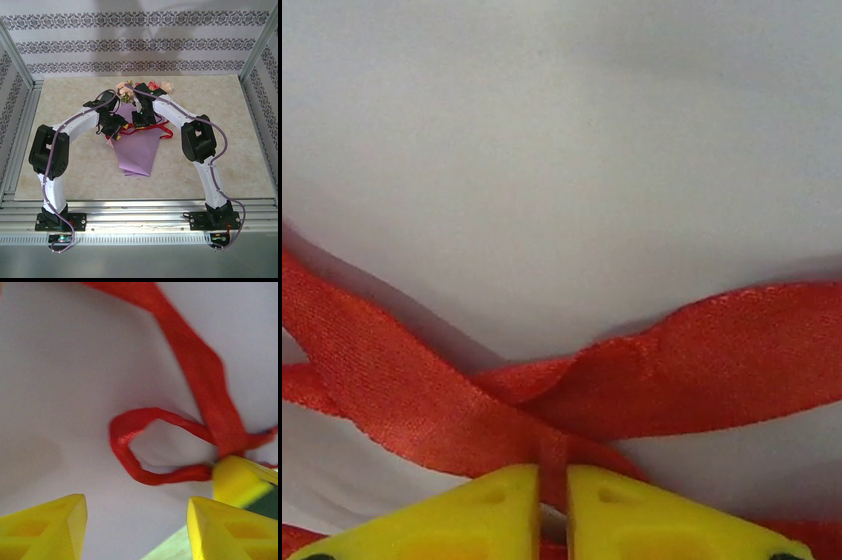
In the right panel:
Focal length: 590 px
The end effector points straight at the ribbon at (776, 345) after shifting 30 millimeters to the right and 29 millimeters up.
